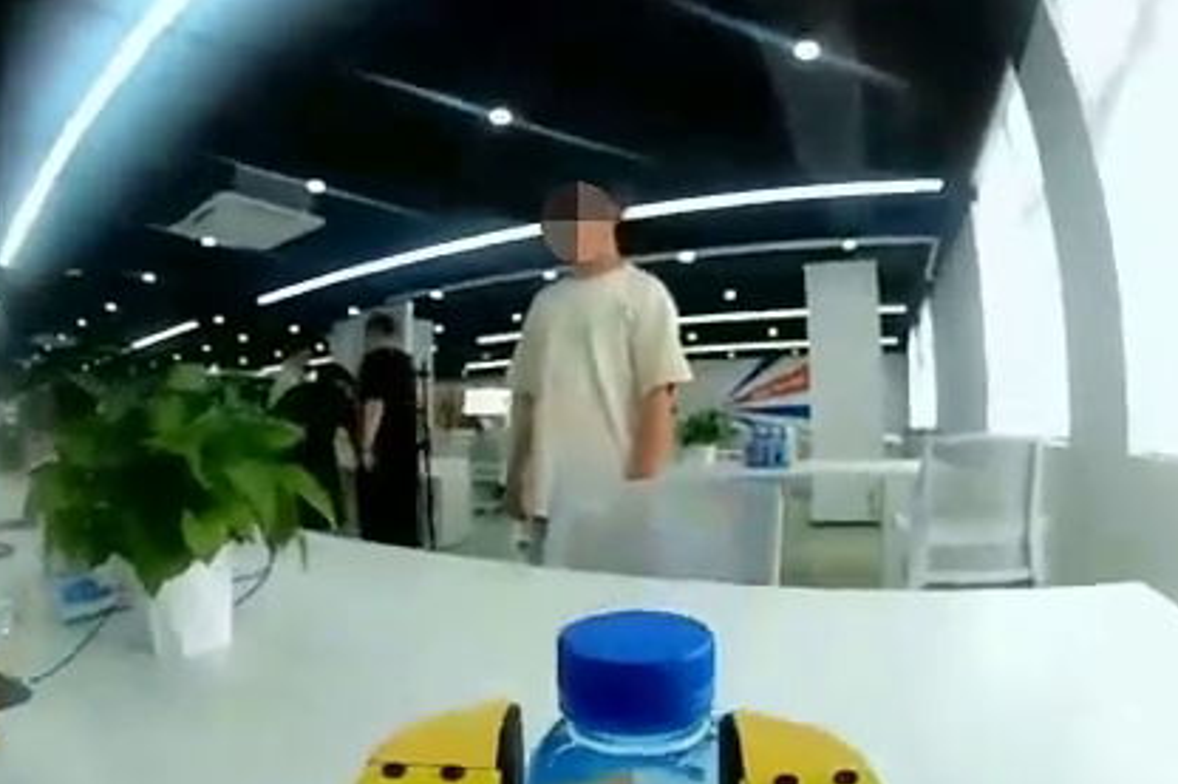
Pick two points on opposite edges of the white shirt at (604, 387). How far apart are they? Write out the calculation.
Physical size: about 41.2 cm
Edge pixels: (529, 396), (689, 378)
Apparent size = sqrt((689 - 529)^2 + (396 - 378)^2) = 161 px
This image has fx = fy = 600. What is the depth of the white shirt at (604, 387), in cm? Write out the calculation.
Depth = focal length * physical size / apparent size = 600 * 41.2 / 161 = 153.5 cm
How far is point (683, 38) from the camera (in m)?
2.517
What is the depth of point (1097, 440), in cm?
172.8
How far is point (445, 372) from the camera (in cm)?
523.0
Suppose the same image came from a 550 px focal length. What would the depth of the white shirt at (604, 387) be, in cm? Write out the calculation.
Depth = focal length * physical size / apparent size = 550 * 41.2 / 161 = 140.7 cm
